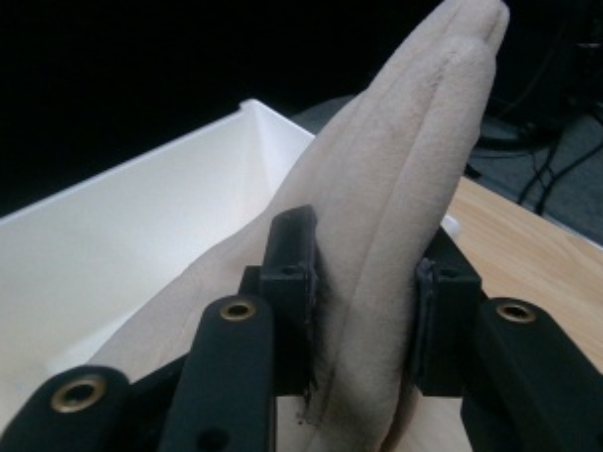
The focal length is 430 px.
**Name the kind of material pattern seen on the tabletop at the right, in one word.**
Woodgrain

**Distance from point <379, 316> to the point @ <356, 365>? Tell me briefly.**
distance from the point @ <356, 365> to point <379, 316> is roughly 1.1 cm

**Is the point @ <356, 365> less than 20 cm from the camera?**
Yes

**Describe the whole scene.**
A black gripper with brass-colored fittings at its joints is holding a soft, beige fabric item with visible seams. Behind it is a white, open container, and a light wooden surface is visible on the right. The background is mostly dark, with some black cables at the upper right.

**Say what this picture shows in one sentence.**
A black robotic gripper pinches a soft beige fabric item beside a white container on a wooden surface.

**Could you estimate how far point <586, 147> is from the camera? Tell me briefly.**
The camera is separated from point <586, 147> by 148.1 cm.

